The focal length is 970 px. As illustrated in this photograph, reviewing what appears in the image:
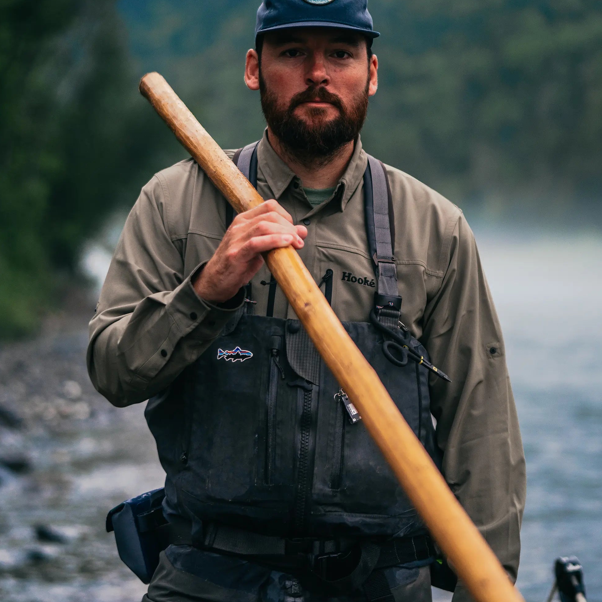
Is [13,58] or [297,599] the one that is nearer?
[297,599]

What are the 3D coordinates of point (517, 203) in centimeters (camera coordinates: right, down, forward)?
(1445, -651, 6445)

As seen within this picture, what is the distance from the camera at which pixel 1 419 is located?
38.1ft

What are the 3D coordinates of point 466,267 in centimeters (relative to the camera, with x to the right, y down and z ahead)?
(42, -8, 245)

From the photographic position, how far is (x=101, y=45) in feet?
92.4

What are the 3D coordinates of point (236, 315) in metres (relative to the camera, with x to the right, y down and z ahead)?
(-0.16, 0.04, 2.33)

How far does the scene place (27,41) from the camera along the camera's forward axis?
2197 centimetres

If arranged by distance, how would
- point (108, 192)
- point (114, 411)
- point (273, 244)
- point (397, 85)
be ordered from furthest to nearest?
1. point (397, 85)
2. point (108, 192)
3. point (114, 411)
4. point (273, 244)

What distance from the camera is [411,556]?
7.80 feet

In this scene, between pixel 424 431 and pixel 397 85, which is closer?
pixel 424 431

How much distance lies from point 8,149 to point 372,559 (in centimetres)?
2193

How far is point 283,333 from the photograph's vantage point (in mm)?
2290

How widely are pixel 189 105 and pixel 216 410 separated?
26780 millimetres

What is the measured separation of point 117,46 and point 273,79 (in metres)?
27.6

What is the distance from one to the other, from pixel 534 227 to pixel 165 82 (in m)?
61.2

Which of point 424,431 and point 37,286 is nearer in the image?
point 424,431

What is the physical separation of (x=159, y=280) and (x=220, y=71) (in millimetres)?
63572

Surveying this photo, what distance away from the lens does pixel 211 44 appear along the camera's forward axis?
7218cm

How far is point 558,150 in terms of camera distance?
2644 inches

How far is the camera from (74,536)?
7584mm

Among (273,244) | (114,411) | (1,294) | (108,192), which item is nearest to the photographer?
(273,244)

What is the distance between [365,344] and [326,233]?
0.31 metres

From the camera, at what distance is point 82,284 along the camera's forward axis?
28335 millimetres
